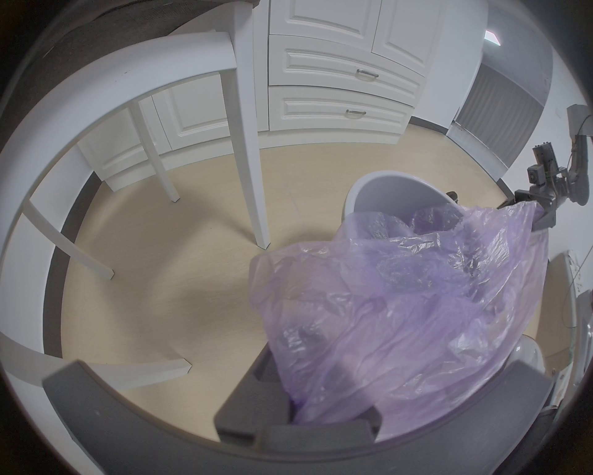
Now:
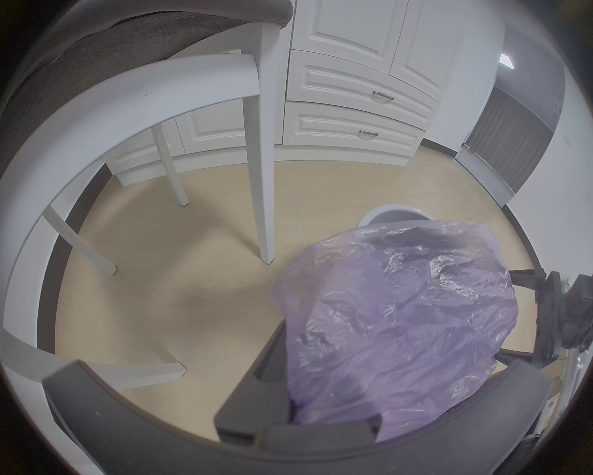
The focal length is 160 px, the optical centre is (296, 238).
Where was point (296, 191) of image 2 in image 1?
[287, 176]
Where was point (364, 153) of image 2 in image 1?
[353, 133]
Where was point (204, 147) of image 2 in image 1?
[190, 141]
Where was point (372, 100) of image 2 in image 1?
[357, 78]
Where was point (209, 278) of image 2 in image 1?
[206, 269]
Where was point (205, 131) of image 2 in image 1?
[189, 125]
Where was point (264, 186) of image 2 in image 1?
[250, 162]
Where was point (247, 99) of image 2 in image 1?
[225, 75]
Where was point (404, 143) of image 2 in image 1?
[393, 120]
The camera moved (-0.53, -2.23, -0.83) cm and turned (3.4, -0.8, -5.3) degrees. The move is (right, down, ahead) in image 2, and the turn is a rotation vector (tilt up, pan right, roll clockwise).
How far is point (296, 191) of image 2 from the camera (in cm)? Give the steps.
In image 1: (287, 176)
Lens distortion: small
Without the rotation = (287, 176) rotated by (-3.4, 0.8, 5.3) degrees = (295, 186)
Disparity in y = 186 - 191 = -5 px, too small to triangulate
Depth ~ 57.1 cm
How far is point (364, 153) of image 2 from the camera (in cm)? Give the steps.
In image 1: (353, 133)
Lens distortion: too large to triangulate
Depth ~ 73.0 cm
